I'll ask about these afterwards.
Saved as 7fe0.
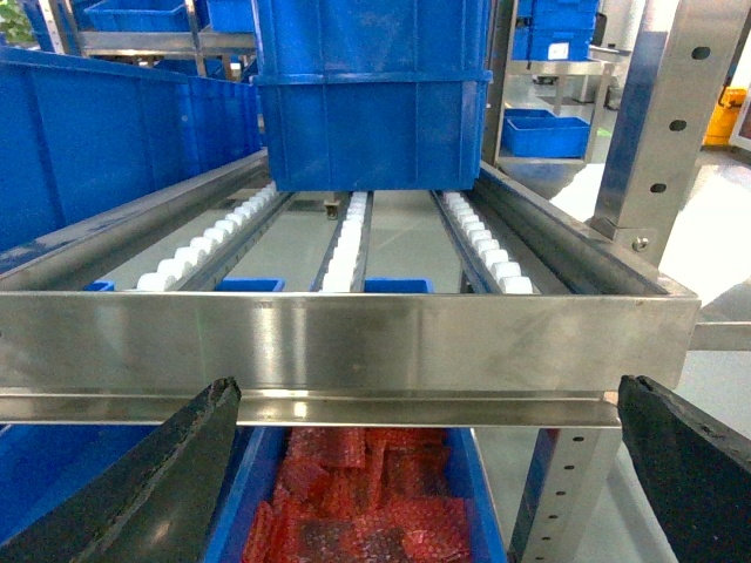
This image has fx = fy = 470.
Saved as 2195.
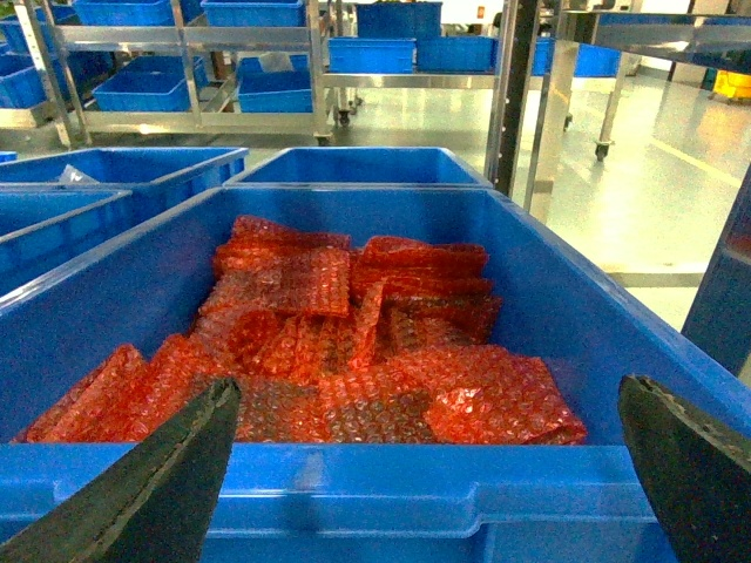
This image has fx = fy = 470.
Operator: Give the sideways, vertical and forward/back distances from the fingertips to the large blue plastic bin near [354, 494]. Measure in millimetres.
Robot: Left by 18 mm; down by 54 mm; forward by 16 mm
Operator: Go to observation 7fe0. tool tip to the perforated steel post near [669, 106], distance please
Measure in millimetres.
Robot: 348 mm
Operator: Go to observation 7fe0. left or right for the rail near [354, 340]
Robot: Left
